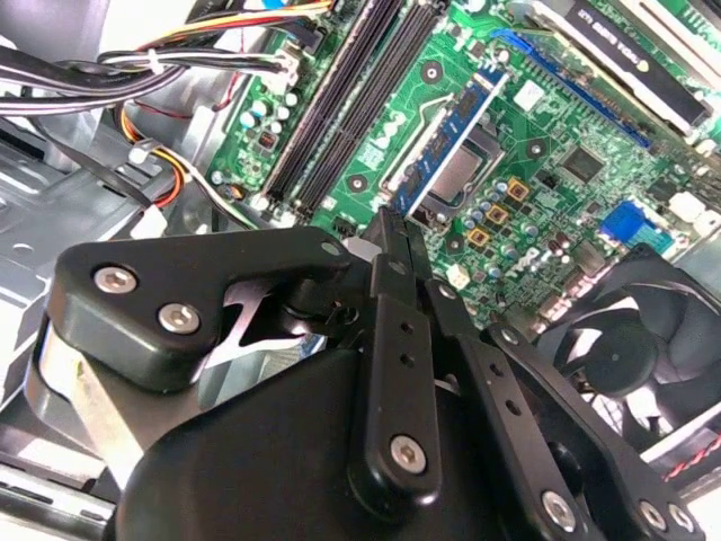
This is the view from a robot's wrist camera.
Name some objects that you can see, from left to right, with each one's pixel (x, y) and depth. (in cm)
1. black cable bundle: [117, 77]; 19.4 cm
2. green motherboard: [531, 144]; 25.6 cm
3. black cooling fan: [648, 326]; 20.3 cm

